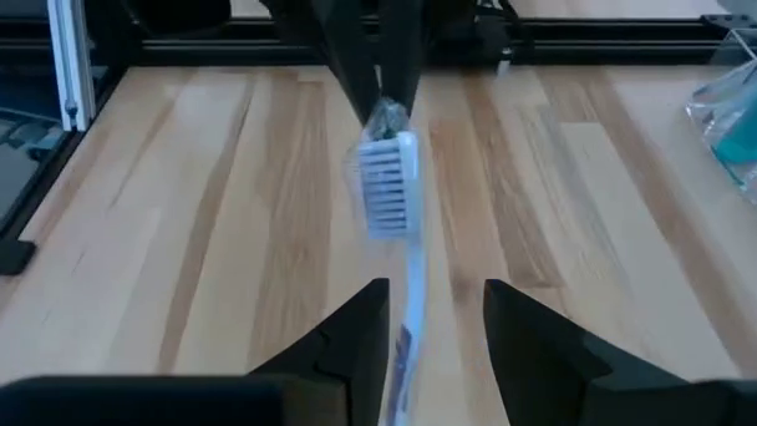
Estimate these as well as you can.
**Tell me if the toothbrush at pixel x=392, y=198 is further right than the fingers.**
no

